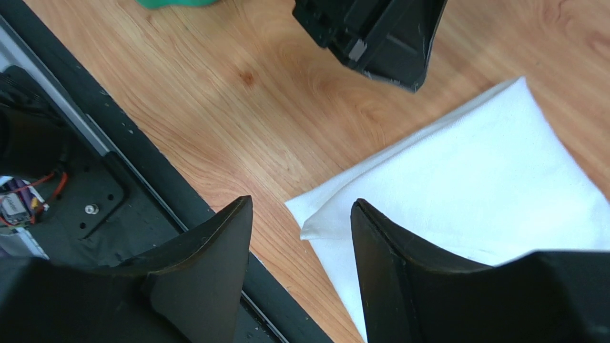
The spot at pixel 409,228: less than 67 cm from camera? yes
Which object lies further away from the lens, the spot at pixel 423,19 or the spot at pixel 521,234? spot at pixel 521,234
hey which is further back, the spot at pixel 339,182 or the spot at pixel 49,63 spot at pixel 49,63
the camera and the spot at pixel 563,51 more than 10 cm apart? yes
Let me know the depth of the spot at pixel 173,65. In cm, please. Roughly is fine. 32
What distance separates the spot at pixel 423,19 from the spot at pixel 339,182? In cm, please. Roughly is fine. 15
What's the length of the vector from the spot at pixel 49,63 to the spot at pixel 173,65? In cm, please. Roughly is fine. 15
